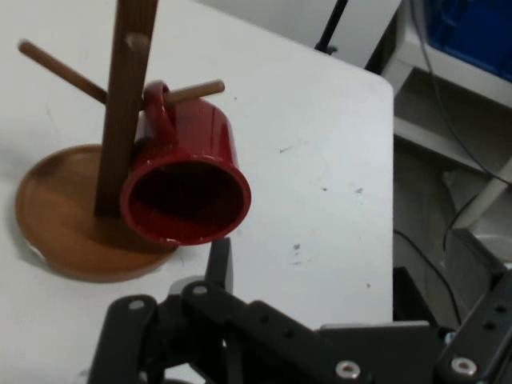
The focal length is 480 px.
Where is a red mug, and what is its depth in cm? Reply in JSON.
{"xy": [186, 194], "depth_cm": 43.6}
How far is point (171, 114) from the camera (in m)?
0.374
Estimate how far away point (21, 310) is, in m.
0.368
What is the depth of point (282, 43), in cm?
76.1
